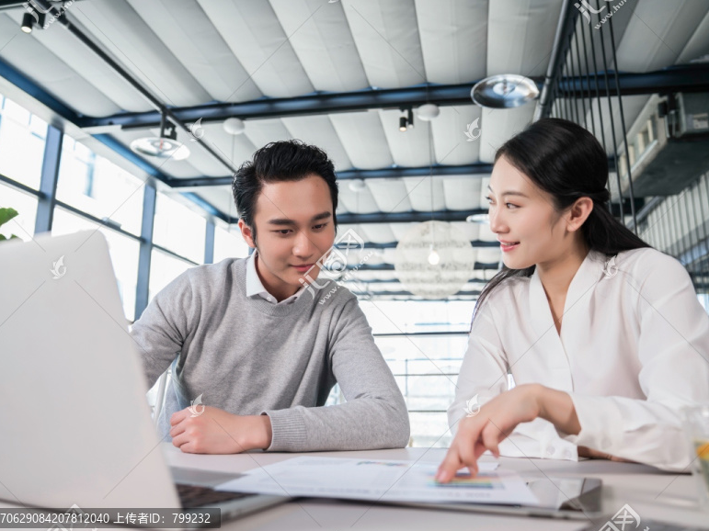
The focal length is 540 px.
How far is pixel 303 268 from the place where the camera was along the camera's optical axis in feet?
4.78

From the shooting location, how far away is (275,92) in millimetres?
4042

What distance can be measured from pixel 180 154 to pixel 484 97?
7.39 ft

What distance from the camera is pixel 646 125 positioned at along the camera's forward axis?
4276mm

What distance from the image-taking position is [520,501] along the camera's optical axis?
0.47 metres

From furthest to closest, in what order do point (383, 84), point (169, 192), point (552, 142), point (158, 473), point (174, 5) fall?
point (169, 192), point (383, 84), point (174, 5), point (552, 142), point (158, 473)

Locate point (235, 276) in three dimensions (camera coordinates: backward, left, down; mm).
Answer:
(-1528, 338, 30)

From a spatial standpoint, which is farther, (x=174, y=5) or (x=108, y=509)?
(x=174, y=5)

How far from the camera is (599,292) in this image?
129 cm

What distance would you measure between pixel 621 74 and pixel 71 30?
138 inches

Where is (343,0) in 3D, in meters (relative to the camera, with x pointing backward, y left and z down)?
(-2.97, 0.06, -1.45)

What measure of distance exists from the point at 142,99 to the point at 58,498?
423 cm

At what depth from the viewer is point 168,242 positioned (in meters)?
6.57

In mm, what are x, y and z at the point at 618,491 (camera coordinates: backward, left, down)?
(-604, -289, 249)

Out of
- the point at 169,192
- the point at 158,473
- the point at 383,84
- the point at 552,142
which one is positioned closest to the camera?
the point at 158,473

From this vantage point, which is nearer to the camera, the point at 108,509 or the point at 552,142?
the point at 108,509

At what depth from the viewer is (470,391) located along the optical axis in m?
1.28

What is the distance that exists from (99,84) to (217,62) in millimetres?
1027

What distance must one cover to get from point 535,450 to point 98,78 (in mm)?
4048

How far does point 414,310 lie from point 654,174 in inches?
288

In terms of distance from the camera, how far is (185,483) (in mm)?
565

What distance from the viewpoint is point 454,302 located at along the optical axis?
11.1 meters

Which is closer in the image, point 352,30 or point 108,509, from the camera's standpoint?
point 108,509
